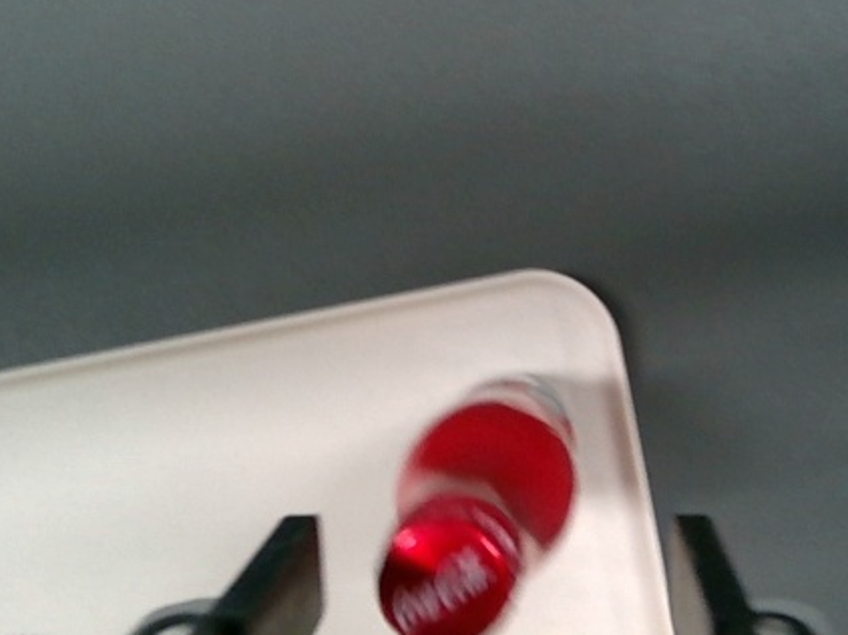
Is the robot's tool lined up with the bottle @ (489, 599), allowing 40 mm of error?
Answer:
yes
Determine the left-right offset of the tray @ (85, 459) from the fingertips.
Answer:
180 mm left, approximately.
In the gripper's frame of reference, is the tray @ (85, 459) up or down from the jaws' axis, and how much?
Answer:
Move 44 mm down.
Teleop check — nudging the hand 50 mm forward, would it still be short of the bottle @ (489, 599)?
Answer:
no
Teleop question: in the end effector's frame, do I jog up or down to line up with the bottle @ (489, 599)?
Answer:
It's down in the gripper's frame.
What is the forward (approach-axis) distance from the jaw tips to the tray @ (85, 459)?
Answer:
162 mm ahead.
